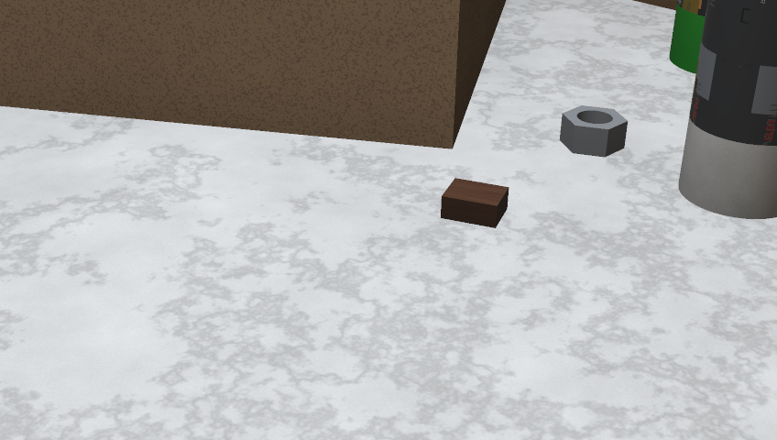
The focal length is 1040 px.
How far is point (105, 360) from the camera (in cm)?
40.6
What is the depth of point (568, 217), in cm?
52.0
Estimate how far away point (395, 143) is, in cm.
59.7
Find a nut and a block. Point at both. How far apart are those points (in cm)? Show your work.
Nut: at (593, 131), depth ≈ 58.0 cm
Block: at (475, 203), depth ≈ 50.6 cm
Gap across the image ≈ 8.3 cm
Depth gap = 58.0 - 50.6 = 7.4 cm
Distance = sqrt(gap across the image^2 + depth gap^2) = sqrt(8.3^2 + 7.4^2) = 11.1 cm
